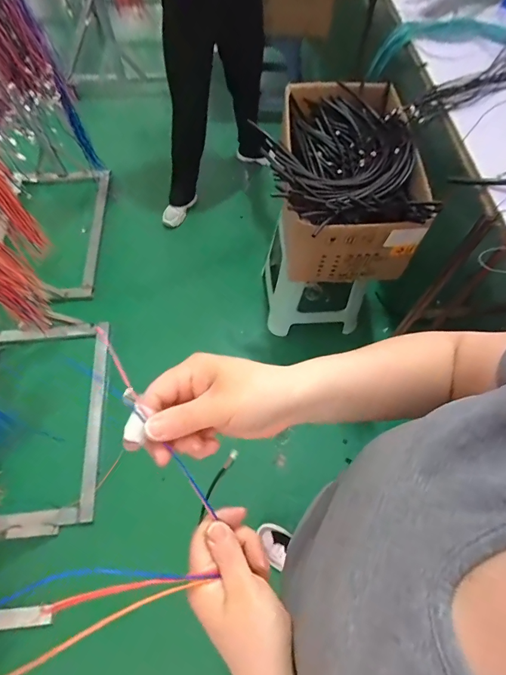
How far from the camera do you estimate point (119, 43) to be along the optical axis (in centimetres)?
166.6

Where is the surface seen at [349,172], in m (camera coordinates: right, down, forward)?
(0.282, -0.483, 1.079)

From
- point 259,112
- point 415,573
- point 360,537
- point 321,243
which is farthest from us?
point 259,112

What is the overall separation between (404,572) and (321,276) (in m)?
0.911

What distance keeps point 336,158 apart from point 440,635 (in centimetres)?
115.9

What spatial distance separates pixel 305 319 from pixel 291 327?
0.070 m

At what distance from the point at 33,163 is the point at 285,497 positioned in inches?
67.38

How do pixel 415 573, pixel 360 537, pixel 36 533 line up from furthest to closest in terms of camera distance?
pixel 36 533, pixel 360 537, pixel 415 573

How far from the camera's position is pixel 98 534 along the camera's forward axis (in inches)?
49.39

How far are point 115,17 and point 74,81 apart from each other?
409 millimetres

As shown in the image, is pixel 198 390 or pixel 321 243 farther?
pixel 321 243

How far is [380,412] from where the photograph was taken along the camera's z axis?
0.338 m

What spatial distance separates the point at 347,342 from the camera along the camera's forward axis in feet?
5.037

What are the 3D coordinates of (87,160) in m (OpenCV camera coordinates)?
(-0.740, -0.793, 1.637)

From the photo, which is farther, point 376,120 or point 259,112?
point 259,112

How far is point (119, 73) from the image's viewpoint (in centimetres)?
178.8

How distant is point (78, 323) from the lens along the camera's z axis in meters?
1.486

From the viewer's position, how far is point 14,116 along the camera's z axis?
43.78 inches

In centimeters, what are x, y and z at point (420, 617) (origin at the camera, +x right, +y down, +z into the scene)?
(8.8, 14.6, 19.5)

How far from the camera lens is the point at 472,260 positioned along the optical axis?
3.204 ft

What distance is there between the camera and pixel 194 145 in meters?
1.517

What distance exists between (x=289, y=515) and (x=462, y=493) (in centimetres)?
111.7
